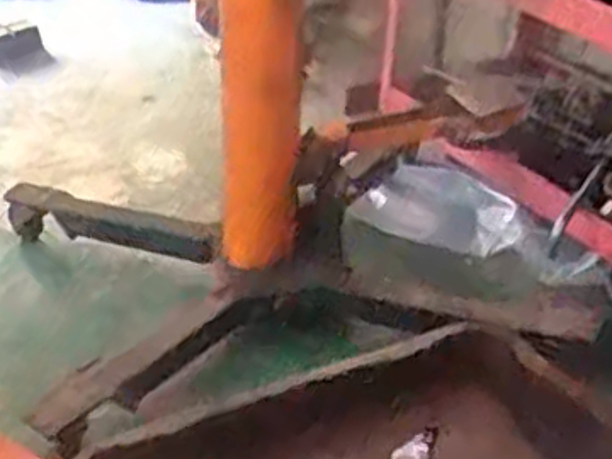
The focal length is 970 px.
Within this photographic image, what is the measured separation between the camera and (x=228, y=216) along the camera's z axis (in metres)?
1.48

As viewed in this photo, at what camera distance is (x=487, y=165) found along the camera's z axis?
1747 millimetres

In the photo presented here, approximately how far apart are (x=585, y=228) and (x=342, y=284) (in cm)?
36.6

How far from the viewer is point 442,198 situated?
5.950 feet

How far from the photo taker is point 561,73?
6.463 ft

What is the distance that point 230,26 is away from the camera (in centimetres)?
132.0

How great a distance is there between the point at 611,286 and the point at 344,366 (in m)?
0.44

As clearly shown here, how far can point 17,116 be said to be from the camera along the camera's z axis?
2.06 metres

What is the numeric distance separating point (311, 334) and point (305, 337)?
0.037 ft

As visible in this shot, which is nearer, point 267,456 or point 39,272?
point 267,456

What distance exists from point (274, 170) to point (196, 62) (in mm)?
1029

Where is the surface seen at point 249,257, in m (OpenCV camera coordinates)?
(-0.089, 0.044, 1.485)

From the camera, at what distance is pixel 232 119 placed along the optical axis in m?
1.37

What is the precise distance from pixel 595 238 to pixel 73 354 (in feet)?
2.64

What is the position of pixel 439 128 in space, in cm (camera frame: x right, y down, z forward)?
(19.9, -15.2, 153.5)

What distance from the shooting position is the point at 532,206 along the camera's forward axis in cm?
164.1

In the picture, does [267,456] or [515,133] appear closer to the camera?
[267,456]

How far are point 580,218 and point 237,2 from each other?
611 millimetres

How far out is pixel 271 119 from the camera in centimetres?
134.3

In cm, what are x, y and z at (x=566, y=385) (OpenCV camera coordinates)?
(33.8, 20.6, 131.5)
